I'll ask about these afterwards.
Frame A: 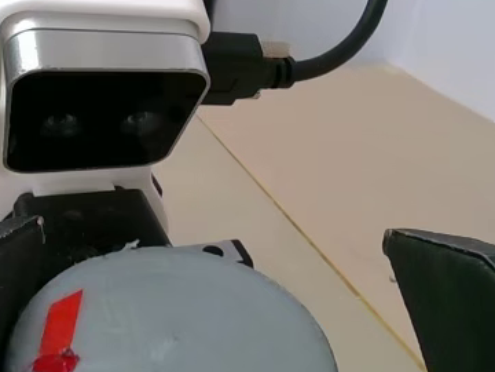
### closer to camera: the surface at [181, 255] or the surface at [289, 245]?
Pretty sure it's the surface at [181, 255].

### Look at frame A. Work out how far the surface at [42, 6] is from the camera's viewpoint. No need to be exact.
Its depth is about 4 inches.

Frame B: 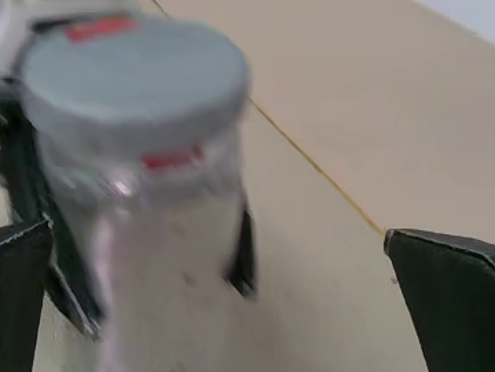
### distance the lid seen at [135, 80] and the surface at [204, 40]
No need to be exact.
Roughly 1 inch.

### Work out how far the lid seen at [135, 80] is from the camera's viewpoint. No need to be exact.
The lid seen at [135, 80] sits about 5 inches away.

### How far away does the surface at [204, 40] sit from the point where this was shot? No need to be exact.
The depth is 5 inches.

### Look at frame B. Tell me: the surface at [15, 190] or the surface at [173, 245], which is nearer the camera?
It looks like the surface at [173, 245] is nearer.

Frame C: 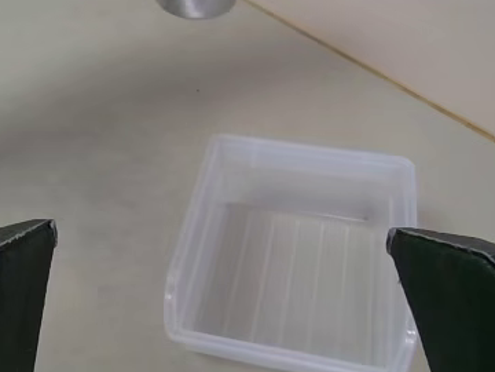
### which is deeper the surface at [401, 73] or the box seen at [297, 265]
The more distant is the surface at [401, 73].

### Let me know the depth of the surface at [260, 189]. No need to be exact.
12 inches, roughly.

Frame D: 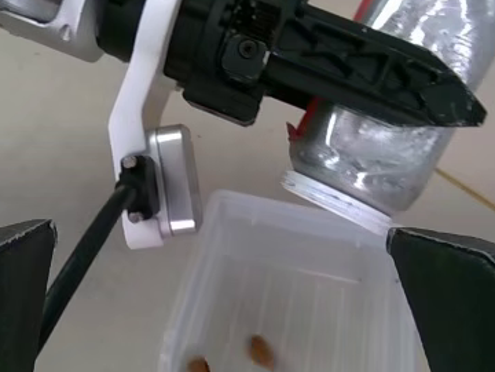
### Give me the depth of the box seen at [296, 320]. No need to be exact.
About 11 inches.

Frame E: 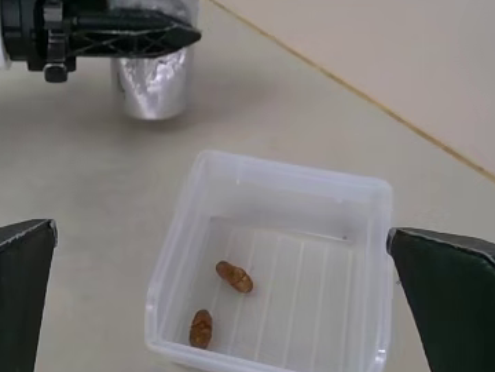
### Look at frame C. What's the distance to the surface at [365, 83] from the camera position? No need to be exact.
Around 15 inches.

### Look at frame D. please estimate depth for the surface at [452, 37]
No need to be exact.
It's about 8 inches away.

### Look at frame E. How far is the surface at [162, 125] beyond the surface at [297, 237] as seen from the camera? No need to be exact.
My estimate is 2 inches.

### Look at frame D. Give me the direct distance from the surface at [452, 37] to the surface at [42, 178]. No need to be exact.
About 10 inches apart.

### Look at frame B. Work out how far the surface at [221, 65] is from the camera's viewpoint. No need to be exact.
It's roughly 5 inches from the lens.

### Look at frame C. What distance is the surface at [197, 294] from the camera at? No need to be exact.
The depth is 11 inches.

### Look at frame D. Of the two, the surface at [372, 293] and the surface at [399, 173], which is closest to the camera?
The surface at [399, 173] is closer.

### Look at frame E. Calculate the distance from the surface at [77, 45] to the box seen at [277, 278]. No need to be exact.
Roughly 6 inches in a straight line.

